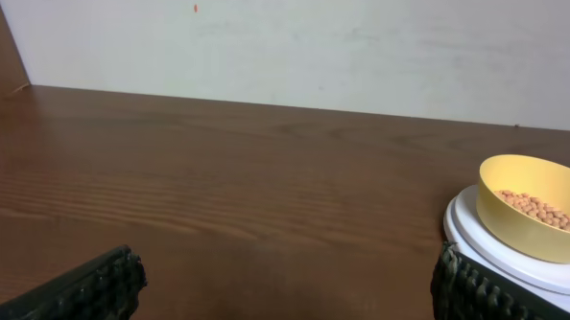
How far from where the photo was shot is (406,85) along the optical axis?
1.893 feet

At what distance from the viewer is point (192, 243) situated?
31.0 cm

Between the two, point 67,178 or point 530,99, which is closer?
point 67,178

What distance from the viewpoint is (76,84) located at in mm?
627

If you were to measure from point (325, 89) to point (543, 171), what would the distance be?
36.6 centimetres

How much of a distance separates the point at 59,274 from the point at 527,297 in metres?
0.33

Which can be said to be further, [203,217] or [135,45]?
[135,45]

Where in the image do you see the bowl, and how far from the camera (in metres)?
(528,225), 0.250 metres

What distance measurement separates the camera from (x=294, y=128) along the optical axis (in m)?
0.53

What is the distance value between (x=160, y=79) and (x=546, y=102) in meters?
0.74

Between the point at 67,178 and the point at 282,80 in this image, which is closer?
the point at 67,178

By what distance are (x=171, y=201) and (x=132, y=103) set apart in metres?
0.31

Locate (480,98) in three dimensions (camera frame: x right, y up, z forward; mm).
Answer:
(369, 117, 578)

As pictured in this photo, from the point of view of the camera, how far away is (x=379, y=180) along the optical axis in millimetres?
419

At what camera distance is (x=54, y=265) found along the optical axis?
27.9cm

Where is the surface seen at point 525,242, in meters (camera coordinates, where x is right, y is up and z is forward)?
(0.207, -0.072, 0.263)

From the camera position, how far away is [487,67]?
54.8 centimetres

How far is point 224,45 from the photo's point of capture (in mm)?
564
